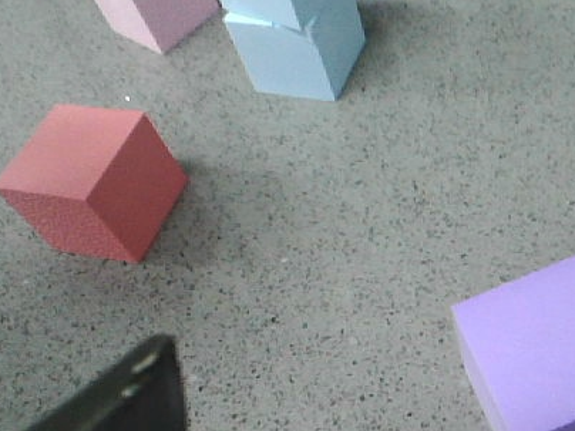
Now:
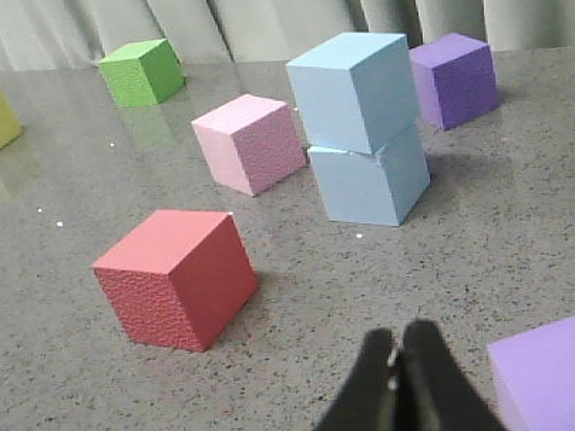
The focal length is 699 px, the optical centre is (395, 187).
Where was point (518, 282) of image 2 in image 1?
[469, 177]
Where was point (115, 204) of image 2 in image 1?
[0, 61]
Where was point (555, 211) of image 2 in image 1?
[504, 83]
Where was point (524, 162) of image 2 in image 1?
[468, 15]
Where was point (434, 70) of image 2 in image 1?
out of view
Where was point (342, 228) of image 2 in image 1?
[272, 102]
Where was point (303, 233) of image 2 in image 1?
[229, 109]
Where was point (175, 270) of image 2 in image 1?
[93, 194]
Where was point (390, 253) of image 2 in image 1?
[329, 138]
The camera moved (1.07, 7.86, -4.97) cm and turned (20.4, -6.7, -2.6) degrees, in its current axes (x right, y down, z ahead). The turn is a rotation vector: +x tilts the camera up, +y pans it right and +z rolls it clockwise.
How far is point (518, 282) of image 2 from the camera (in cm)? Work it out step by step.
Same point in image 1: (469, 177)
Lens distortion: small
Without the rotation = (469, 177) rotated by (-20.4, 6.7, 2.6) degrees = (556, 444)
Shift in y = 444 − 282 = 162 px
Pixels from centre = 444 − 187 = 257 px
Depth = (focal length × move down − pixels from centre × move ahead) ÷ shift = (699 × 7.86 − 257 × (-4.97)) ÷ 162 = (5494.14 − (-1277.29)) ÷ 162 = 6771.43 ÷ 162 = 41.8 cm
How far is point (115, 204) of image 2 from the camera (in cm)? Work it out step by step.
Same point in image 1: (0, 61)
Lens distortion: small
Without the rotation = (0, 61) rotated by (-20.4, 6.7, 2.6) degrees = (104, 298)
Shift in y = 298 − 204 = 94 px
Pixels from centre = 298 − 187 = 111 px
Depth = (focal length × move down − pixels from centre × move ahead) ÷ shift = (699 × 7.86 − 111 × (-4.97)) ÷ 94 = (5494.14 − (-551.67)) ÷ 94 = 6045.81 ÷ 94 = 64.3 cm
